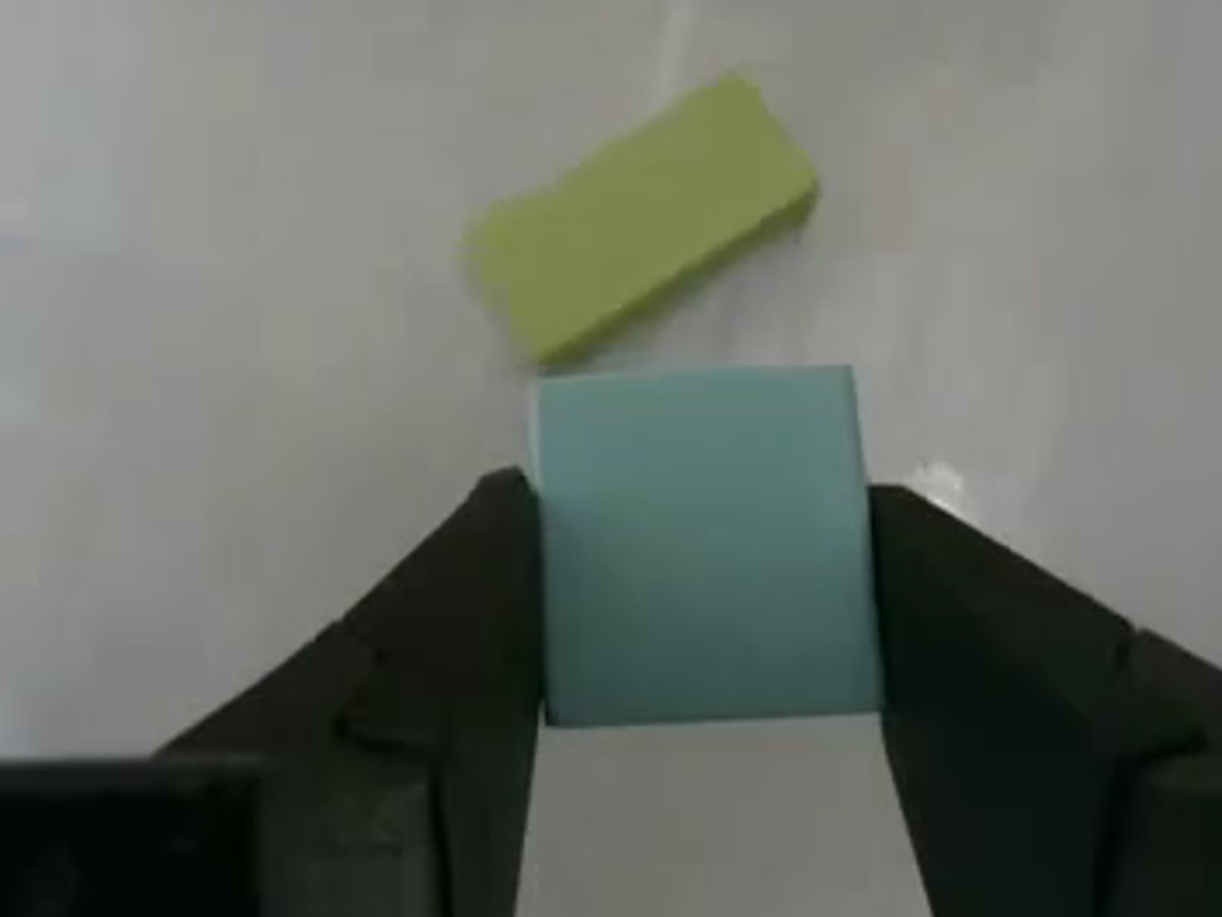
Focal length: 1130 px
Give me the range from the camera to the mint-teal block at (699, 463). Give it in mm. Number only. 99
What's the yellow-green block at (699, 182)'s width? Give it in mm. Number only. 29
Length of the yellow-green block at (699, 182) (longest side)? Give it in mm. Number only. 64
